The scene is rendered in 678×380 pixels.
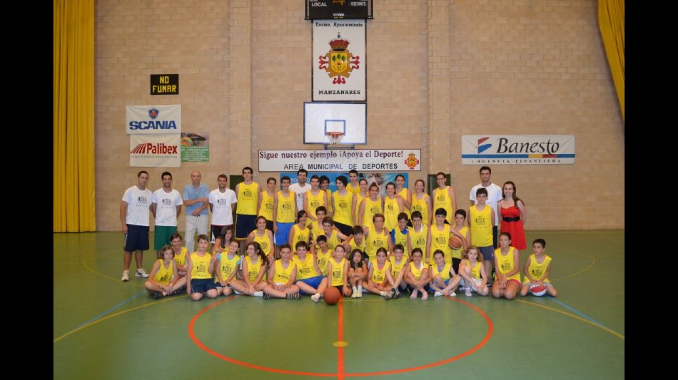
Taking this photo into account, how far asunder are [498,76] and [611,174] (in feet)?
14.4

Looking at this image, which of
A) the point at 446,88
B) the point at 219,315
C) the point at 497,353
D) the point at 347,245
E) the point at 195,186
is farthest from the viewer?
the point at 446,88

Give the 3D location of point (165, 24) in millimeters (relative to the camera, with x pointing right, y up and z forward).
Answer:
(-4987, 4785, 13445)

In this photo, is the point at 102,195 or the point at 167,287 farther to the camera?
the point at 102,195

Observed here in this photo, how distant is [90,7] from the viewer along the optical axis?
1337 centimetres

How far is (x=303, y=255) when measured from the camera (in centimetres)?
684

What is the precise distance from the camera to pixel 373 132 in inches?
523

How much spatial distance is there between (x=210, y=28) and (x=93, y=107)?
4072 mm

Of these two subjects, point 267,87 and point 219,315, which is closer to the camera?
point 219,315

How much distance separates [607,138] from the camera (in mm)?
13547

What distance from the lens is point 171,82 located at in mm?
13445

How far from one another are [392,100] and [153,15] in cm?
731

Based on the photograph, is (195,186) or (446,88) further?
(446,88)

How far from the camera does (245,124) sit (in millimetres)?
13062

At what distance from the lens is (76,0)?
13406 millimetres

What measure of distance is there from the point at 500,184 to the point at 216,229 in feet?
28.5

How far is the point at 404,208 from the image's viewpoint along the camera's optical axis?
8664 millimetres

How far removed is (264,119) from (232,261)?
7127 millimetres

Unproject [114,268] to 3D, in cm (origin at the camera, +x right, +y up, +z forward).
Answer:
(-415, -145, 866)

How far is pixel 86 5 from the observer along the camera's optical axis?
13.4m

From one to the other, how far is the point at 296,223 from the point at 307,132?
17.8ft

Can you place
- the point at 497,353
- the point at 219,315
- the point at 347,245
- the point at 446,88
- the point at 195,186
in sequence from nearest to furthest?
1. the point at 497,353
2. the point at 219,315
3. the point at 347,245
4. the point at 195,186
5. the point at 446,88

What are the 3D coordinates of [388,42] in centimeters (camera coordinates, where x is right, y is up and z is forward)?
(140, 421, 1330)
